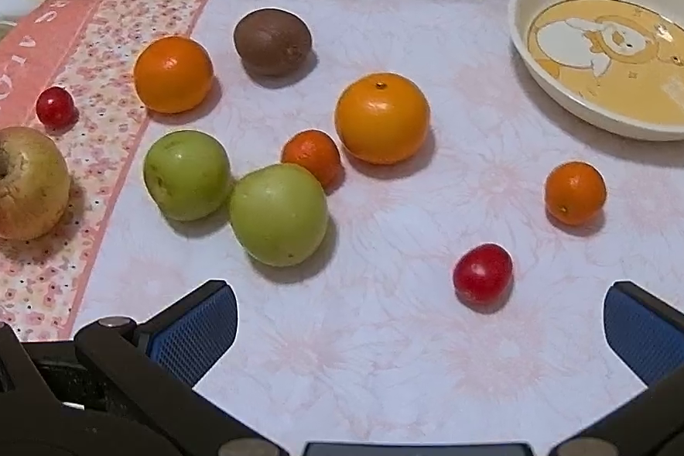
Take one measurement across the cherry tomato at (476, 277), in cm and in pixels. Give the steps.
True size ≈ 3.3 cm
Edge pixels: (452, 277), (514, 277)
Size in pixels = 514 - 452 = 62 px
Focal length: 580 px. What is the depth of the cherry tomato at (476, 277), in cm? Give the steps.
Depth = focal length × true size / size in pixels = 580 × 3.3 / 62 = 30.9 cm
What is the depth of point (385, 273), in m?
0.317
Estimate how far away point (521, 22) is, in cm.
43.5
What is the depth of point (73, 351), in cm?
8.1
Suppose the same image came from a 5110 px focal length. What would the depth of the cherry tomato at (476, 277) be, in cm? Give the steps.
Depth = focal length × true size / size in pixels = 5110 × 3.3 / 62 = 272.0 cm
